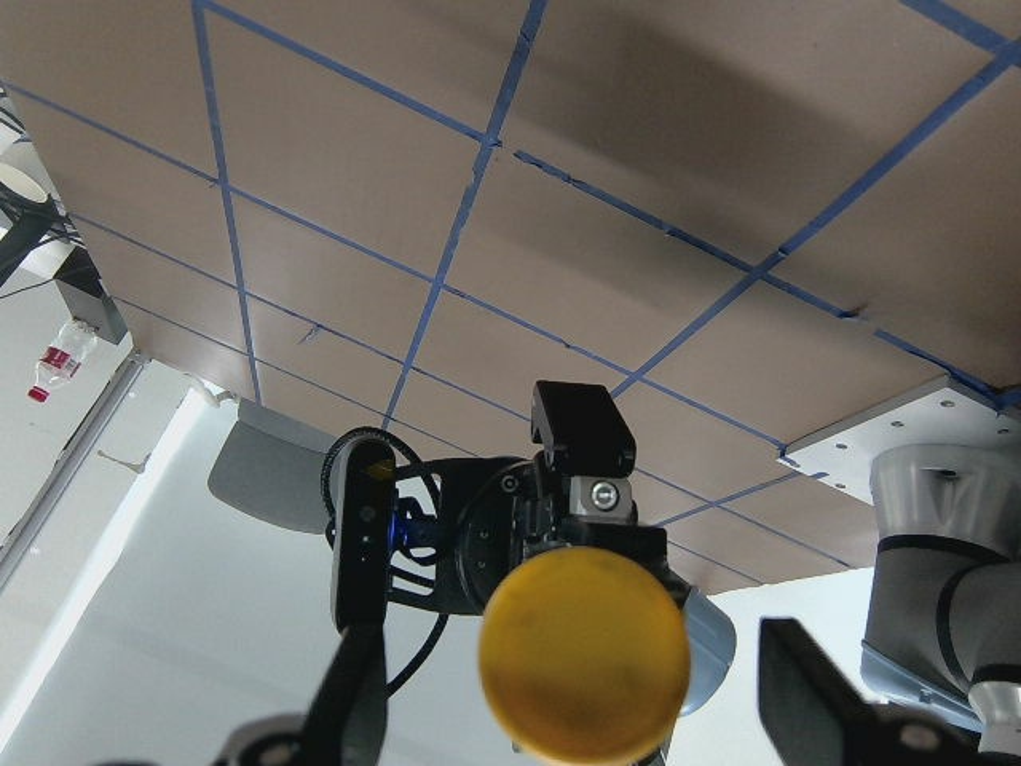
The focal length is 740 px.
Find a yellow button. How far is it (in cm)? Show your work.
Pixel: (583, 642)
Edge pixels: (479, 656), (688, 656)
Size in the image = 688 - 479 = 209 px
True size: about 6.5 cm
Distance from the camera = focal length * true size / size in the image = 740 * 6.5 / 209 = 23.0 cm
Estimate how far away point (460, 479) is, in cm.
35.3
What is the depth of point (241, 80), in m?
0.602
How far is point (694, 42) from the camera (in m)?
0.436
